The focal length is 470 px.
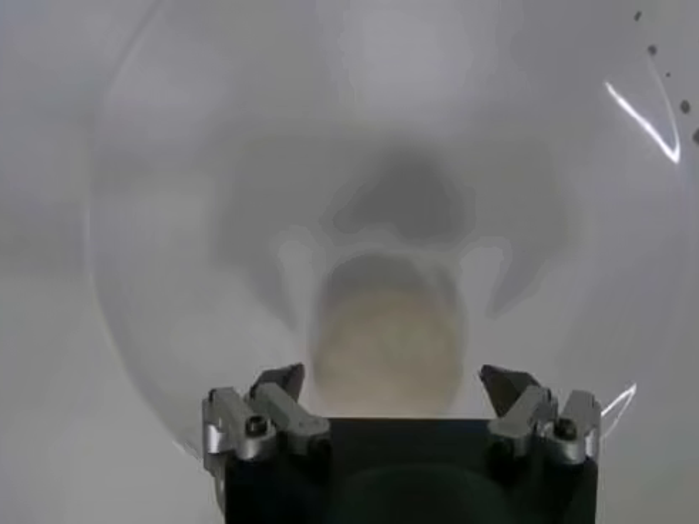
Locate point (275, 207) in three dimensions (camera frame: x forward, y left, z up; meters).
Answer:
(0.254, 0.039, 0.030)

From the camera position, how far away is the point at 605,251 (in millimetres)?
270

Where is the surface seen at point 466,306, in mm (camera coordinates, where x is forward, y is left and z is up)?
(266, -68, -26)

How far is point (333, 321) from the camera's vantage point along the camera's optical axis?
260 millimetres

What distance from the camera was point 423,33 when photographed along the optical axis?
0.252 meters

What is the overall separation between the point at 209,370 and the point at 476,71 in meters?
0.220

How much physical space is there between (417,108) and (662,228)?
0.164 meters

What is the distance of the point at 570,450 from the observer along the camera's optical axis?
0.465 ft

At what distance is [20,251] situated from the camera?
25.1cm

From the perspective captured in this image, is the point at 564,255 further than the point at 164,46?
Yes

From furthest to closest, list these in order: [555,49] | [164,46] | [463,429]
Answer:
[555,49], [164,46], [463,429]

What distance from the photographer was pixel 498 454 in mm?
147

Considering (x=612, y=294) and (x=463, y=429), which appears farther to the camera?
(x=612, y=294)

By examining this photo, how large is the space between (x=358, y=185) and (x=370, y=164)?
0.014 meters

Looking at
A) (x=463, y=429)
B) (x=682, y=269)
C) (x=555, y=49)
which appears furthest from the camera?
(x=682, y=269)

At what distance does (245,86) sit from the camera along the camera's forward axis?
246 mm

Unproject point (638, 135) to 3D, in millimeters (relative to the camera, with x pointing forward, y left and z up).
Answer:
(262, -169, 74)

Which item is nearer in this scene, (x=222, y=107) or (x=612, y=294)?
(x=222, y=107)

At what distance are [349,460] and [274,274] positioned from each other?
0.132m

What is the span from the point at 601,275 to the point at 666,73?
132 millimetres

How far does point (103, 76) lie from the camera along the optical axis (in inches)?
9.84

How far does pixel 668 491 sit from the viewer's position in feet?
0.947

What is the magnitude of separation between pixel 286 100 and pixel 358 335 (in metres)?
0.133
